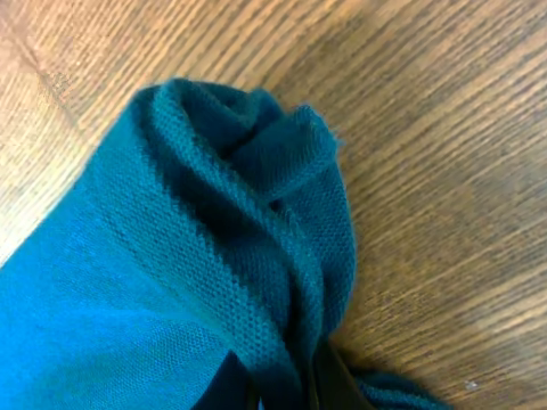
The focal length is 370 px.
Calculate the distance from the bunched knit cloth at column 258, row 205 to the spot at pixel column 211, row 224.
1.1 centimeters

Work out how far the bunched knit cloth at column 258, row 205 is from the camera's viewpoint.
7.7 centimeters

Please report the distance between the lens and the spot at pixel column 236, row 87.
10.7 centimeters

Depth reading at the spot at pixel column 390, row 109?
9.1 centimeters

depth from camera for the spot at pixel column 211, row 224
7.8 centimeters

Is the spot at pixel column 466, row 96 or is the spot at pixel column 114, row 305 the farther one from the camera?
the spot at pixel column 114, row 305

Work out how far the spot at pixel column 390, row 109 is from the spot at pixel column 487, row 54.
2.4 centimeters

